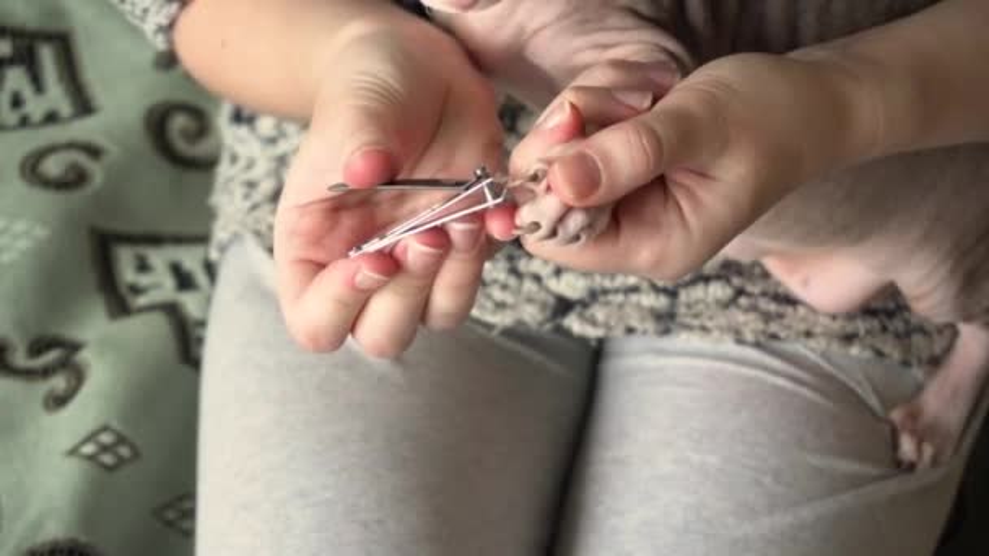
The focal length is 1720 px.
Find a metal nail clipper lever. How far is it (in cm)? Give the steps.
Pixel: (438, 212)
Opposite edges: (348, 252), (514, 182)
Apparent size = sqrt((514 - 348)^2 + (252 - 182)^2) = 180 px
Actual size: about 5.8 cm
Distance = focal length * actual size / apparent size = 1720 * 5.8 / 180 = 55.4 cm
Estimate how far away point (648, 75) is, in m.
0.59
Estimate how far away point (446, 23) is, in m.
0.67
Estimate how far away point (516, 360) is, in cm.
75.3
